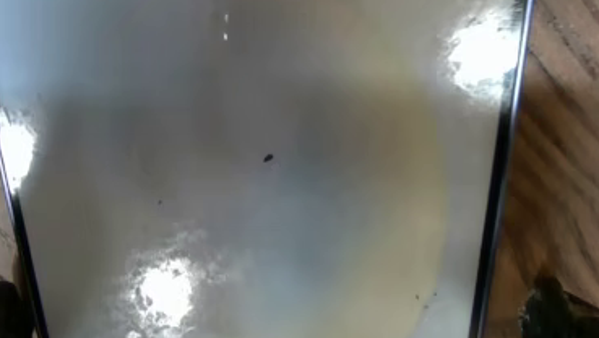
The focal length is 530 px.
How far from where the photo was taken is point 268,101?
0.255 feet

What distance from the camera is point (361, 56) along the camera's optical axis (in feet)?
0.25

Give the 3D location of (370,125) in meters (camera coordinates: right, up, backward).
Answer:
(0.011, 0.007, -0.080)

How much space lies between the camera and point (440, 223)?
88 mm

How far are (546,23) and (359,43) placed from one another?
2.9cm

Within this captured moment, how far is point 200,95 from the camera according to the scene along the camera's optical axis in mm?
77

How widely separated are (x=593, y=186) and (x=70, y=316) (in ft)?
0.30

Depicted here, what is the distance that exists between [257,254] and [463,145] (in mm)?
38

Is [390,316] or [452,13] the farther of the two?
[390,316]

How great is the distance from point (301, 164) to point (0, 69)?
4.7cm

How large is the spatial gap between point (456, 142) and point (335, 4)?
0.03m

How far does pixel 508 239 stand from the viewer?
3.71 inches

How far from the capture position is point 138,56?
2.93 inches

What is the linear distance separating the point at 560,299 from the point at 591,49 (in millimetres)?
42

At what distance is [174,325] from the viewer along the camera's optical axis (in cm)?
9.5

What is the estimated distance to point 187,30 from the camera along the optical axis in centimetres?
7.3

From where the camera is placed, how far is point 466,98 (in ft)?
0.26

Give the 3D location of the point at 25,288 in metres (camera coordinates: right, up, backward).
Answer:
(-0.050, -0.022, -0.096)

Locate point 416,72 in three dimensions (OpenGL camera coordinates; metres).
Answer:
(0.017, 0.014, -0.077)
